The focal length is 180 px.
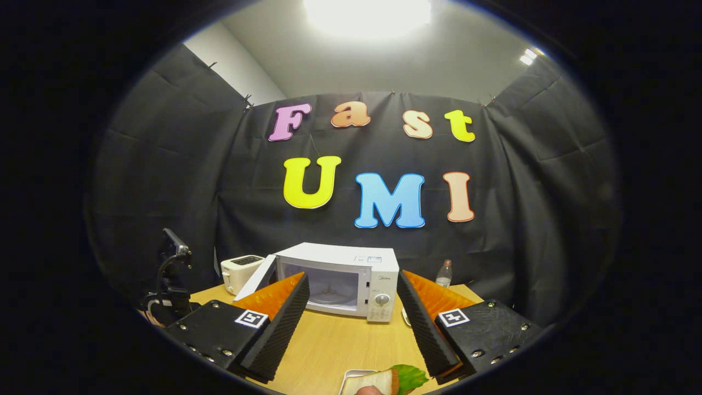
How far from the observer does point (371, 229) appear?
819mm

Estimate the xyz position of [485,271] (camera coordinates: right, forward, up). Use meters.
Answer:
(0.719, 0.670, -0.431)

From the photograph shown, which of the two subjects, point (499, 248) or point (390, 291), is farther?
point (499, 248)

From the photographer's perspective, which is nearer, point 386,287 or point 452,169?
point 386,287

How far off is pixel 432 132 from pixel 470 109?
1.394 feet

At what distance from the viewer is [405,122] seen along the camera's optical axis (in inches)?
34.63

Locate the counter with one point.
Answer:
[340,345]

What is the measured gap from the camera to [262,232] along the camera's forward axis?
86.4 centimetres

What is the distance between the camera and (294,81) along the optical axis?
1815mm

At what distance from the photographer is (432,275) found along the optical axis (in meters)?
0.744

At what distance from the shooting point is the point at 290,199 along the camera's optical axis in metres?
0.871

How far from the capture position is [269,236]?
85.9 centimetres

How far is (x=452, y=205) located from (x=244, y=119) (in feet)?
4.937

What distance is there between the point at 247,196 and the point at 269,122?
0.569 meters

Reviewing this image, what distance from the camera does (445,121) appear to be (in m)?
0.849

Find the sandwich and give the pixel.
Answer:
(384, 379)

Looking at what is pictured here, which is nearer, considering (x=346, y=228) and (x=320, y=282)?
(x=320, y=282)

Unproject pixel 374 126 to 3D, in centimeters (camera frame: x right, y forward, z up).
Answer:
(12.1, 89.1, 47.6)

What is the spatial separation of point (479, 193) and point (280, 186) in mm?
1083
